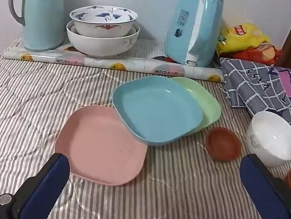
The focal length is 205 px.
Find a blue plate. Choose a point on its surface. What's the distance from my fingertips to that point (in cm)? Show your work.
Where the fingertips would meet: pixel (155, 150), depth ≈ 13.1 cm
Blue plate: pixel (157, 113), depth ≈ 36.1 cm
Forward = object depth - fingertip depth = 36.1 - 13.1 = 23.0 cm
Right of the fingertips ≈ 0.4 cm
Down from the fingertips ≈ -0.5 cm
Distance = √(forward² + right² + down²) = √(23.0² + 0.4² + (-0.5)²) = 23.0 cm
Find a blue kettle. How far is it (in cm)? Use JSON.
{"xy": [194, 28], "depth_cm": 47.9}
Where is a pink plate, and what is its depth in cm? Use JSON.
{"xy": [100, 145], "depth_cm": 32.8}
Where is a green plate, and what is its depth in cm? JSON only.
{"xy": [207, 102], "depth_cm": 43.8}
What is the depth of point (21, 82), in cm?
39.9
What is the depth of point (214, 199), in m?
0.293
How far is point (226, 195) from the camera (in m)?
0.302
